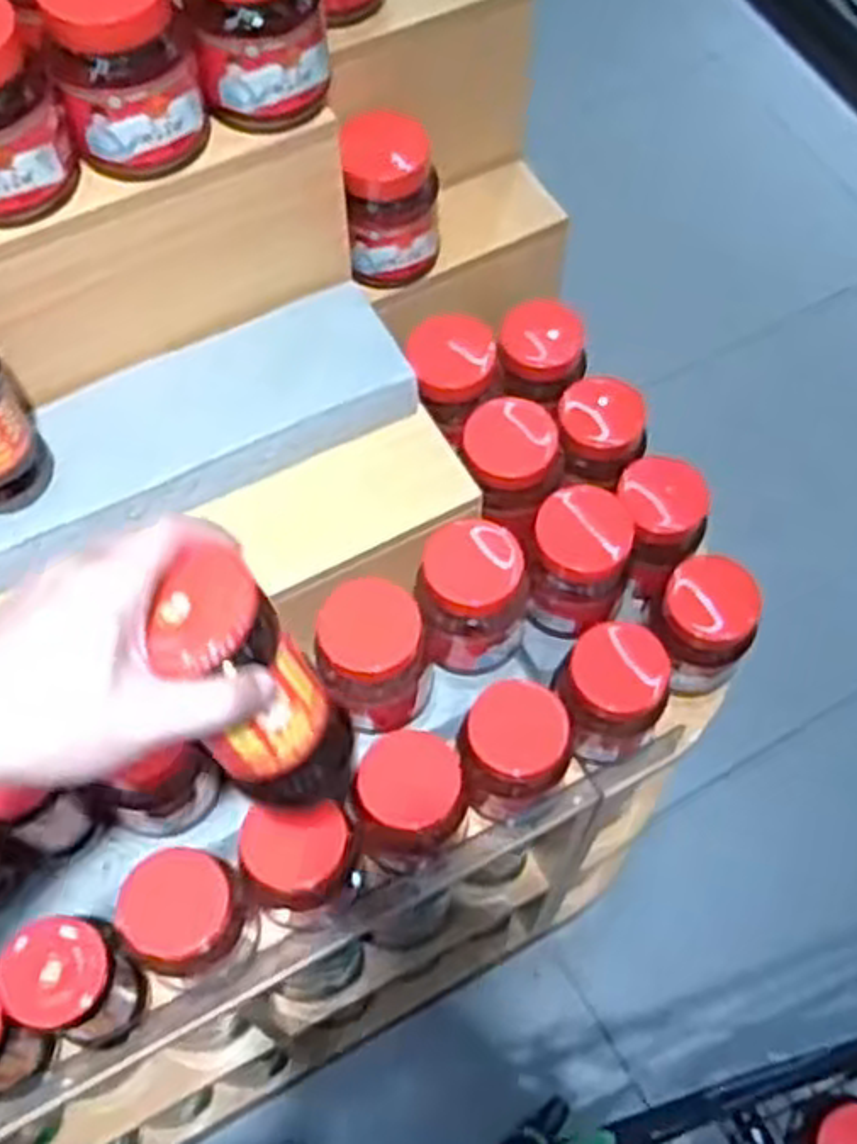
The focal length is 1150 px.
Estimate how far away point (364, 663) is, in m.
0.816
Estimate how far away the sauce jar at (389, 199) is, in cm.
89.4
